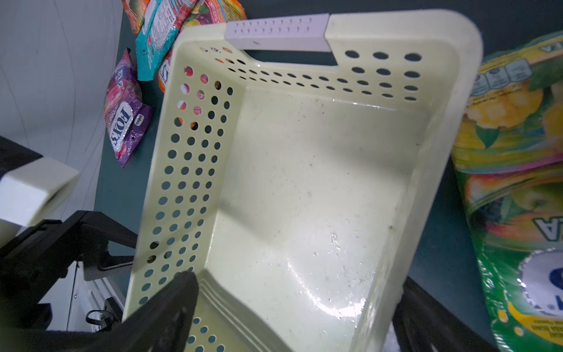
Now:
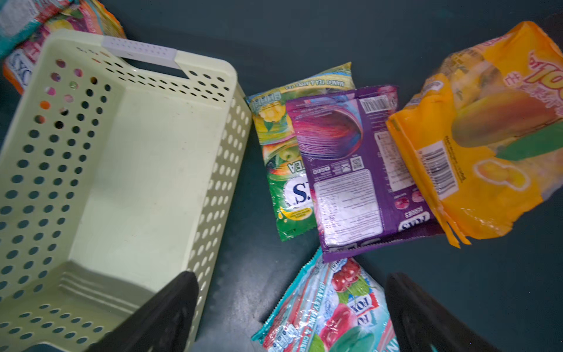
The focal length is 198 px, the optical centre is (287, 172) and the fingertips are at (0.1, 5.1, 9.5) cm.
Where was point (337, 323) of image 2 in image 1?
out of view
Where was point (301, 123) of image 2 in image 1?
out of view
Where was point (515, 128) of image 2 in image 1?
out of view
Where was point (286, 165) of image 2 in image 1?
[529, 220]
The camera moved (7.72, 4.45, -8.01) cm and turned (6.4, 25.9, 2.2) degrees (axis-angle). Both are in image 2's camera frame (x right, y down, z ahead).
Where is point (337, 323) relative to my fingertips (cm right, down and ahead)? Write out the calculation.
Match in image 1: out of view, so can't triangulate
Depth by eye ≈ 20.4 cm
Right of the camera ≈ 5.1 cm
Down from the camera ≈ 14.6 cm
Offset = (right, down, depth) - fingertips = (5.1, 14.6, 20.4) - (0.1, 5.1, 9.5) = (5.0, 9.5, 10.9) cm
Would the fingertips close on that exact spot? no
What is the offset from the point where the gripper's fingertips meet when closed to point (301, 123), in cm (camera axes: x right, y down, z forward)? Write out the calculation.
Match in image 1: out of view, so can't triangulate
Depth by eye ≈ 21.6 cm
Right of the camera ≈ 1.5 cm
Down from the camera ≈ -5.0 cm
Offset = (right, down, depth) - fingertips = (1.5, -5.0, 21.6) - (0.1, 5.1, 9.5) = (1.4, -10.1, 12.1) cm
Would the fingertips close on that exact spot? no
